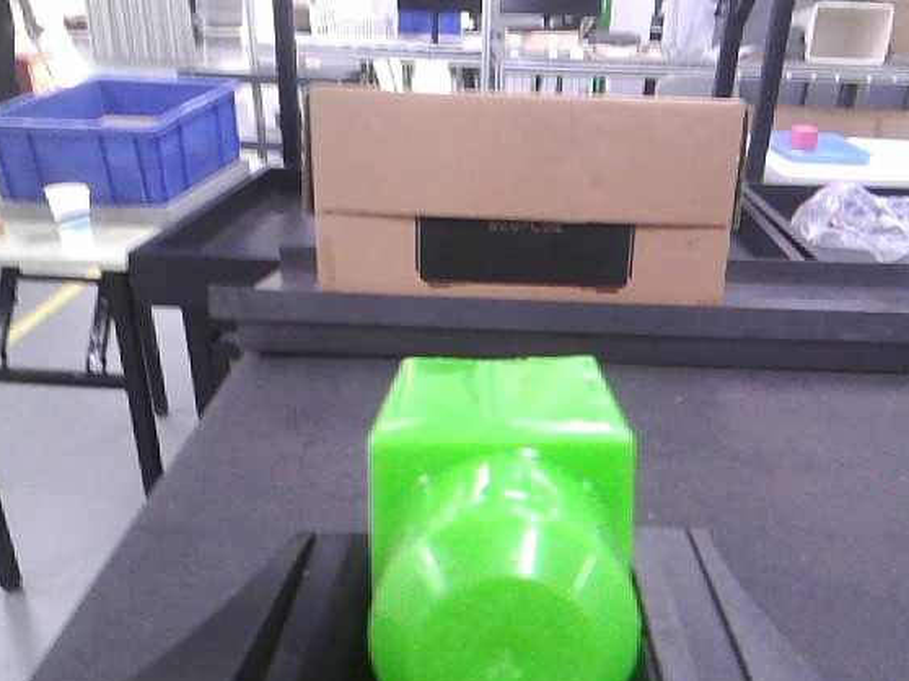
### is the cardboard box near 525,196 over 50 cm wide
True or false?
false

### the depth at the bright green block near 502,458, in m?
0.095

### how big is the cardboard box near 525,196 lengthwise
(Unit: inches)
17.8

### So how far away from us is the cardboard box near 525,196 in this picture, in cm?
86.4

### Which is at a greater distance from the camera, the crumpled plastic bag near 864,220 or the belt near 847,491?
crumpled plastic bag

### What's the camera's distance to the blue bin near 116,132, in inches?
53.9

